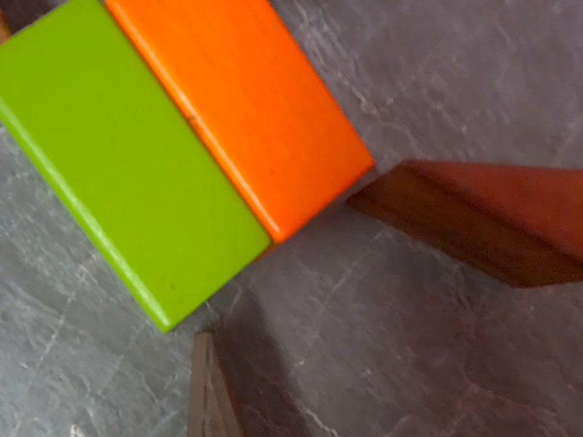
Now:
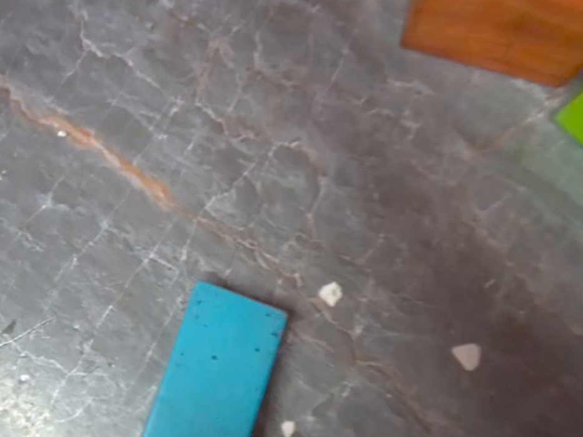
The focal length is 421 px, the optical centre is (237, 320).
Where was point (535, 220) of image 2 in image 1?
out of view
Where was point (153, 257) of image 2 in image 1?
out of view
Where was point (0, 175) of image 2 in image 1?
out of view
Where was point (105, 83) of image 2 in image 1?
out of view
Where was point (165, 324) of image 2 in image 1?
out of view
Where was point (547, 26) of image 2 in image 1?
out of view
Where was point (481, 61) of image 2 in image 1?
out of view
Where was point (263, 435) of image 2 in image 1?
out of view
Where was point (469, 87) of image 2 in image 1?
out of view
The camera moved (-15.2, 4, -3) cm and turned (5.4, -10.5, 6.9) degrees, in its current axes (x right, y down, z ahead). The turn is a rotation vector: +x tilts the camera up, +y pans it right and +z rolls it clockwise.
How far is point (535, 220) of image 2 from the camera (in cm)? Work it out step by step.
Match in image 1: out of view, so can't triangulate
Estimated depth: about 14.5 cm
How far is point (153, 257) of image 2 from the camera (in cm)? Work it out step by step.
Match in image 1: out of view, so can't triangulate
Estimated depth: about 14.2 cm
